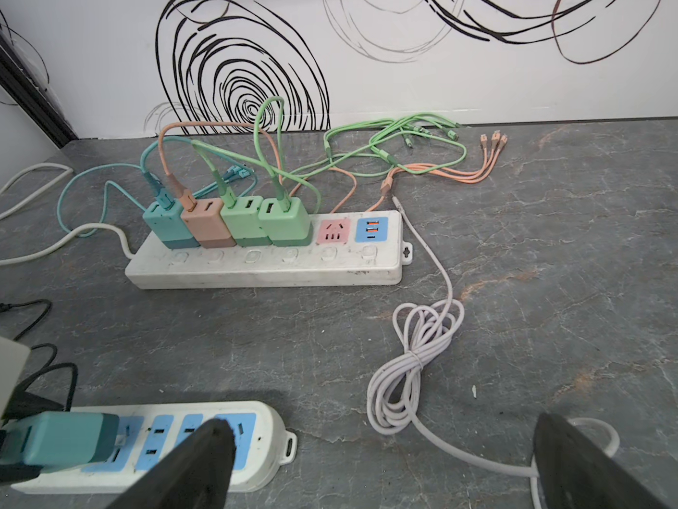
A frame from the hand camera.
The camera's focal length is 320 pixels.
Compute the distance along the gripper's forward axis from the finger tips to the white power strip near (154, 428). Report lengths in cm. No need to be exact. Number only.

10

Is the white power strip near (154, 428) left or right of the robot hand?

left

